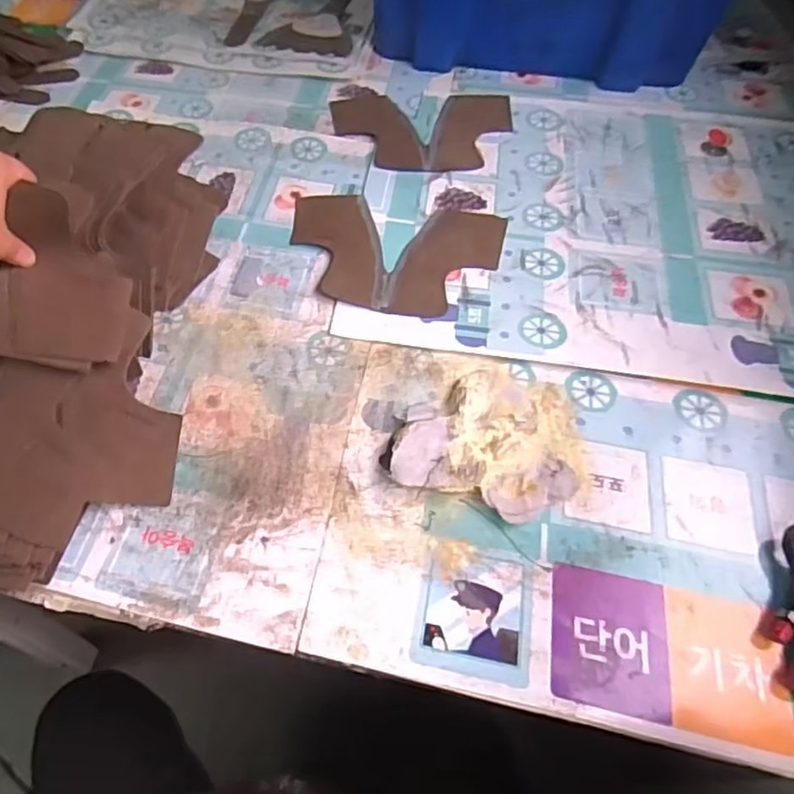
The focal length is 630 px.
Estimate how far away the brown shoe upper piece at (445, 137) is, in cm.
70.2
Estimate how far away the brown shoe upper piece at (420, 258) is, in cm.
59.6
